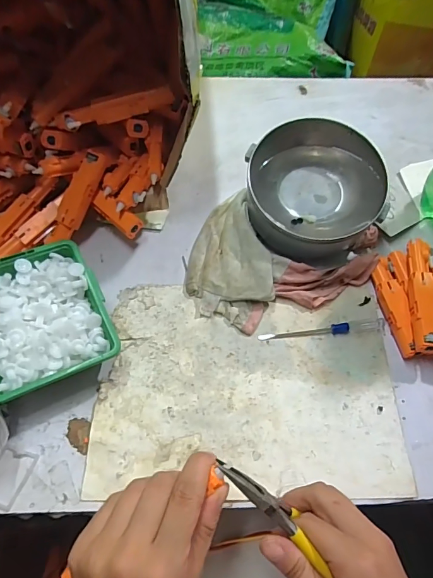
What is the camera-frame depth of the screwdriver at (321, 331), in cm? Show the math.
Edge pixels: (259, 340), (384, 321)
Real size across the view ≈ 13.0 cm
Apparent size = √((384 − 259)² + (340 − 321)²) = 126 px
Focal length ≈ 390 px
Distance from the camera = focal length × real size / apparent size = 390 × 13.0 / 126 = 40.2 cm
